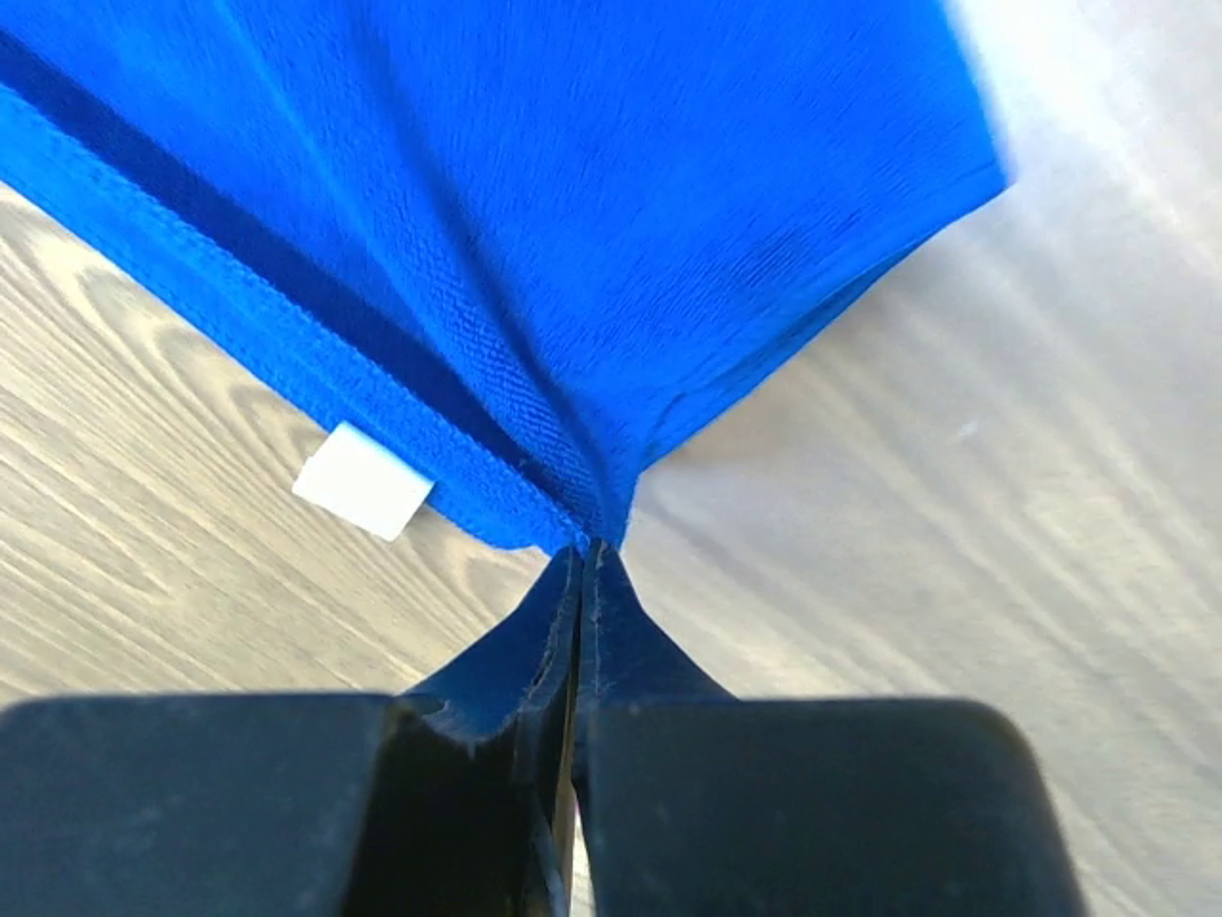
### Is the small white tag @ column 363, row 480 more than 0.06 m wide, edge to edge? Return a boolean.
False

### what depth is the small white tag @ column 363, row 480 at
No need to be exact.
Approximately 0.17 m.

